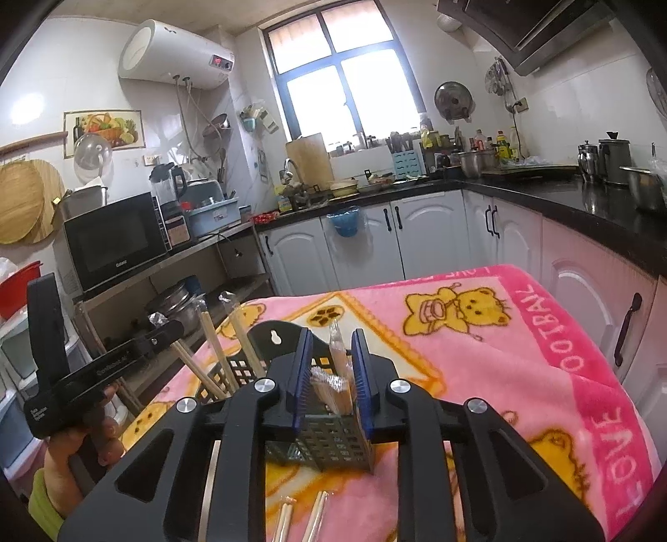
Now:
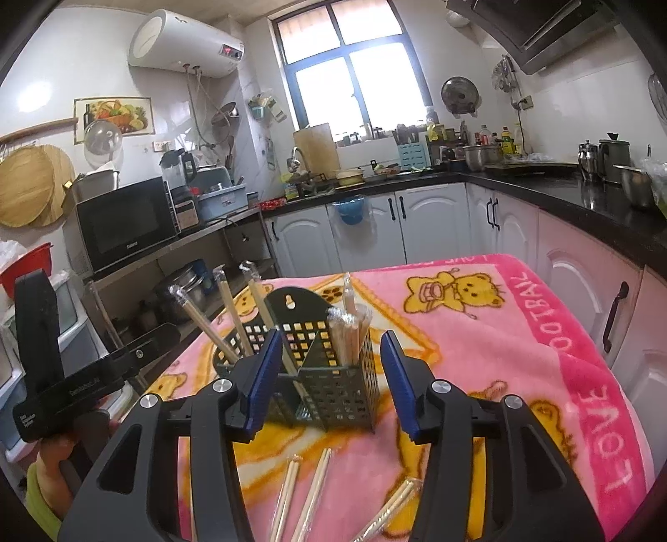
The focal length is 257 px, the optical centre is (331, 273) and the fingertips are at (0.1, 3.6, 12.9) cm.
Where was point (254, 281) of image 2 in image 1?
[236, 312]
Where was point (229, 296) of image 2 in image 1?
[210, 327]
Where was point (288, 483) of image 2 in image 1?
[282, 525]
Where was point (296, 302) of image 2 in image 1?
[281, 337]
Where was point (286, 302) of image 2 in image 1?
[271, 337]
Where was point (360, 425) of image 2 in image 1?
[358, 466]
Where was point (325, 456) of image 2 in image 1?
[320, 498]
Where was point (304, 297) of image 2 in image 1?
[291, 331]
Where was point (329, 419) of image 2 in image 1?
[324, 460]
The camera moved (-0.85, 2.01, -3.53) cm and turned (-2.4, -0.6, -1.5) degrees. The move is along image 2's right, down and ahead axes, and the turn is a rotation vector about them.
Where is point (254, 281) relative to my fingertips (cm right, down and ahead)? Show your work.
Match in image 1: (236, 312)
Lens distortion: too large to triangulate
Depth ≈ 29.2 cm
Right of the camera ≈ -9.1 cm
Down from the camera ≈ 0.9 cm
From the fingertips = (right, down, depth) − fingertips = (-9.1, 0.9, 29.2) − (0.1, 3.6, 12.9) = (-9.2, -2.7, 16.3) cm
Is that point where the fingertips would close? no
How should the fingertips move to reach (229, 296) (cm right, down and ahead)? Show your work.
Match in image 1: (210, 327)
Lens distortion: too large to triangulate
Depth ≈ 31.6 cm
Right of the camera ≈ -13.4 cm
Down from the camera ≈ 2.9 cm
From the fingertips = (right, down, depth) − fingertips = (-13.4, 2.9, 31.6) − (0.1, 3.6, 12.9) = (-13.5, -0.7, 18.7) cm
Is that point where the fingertips would close? no
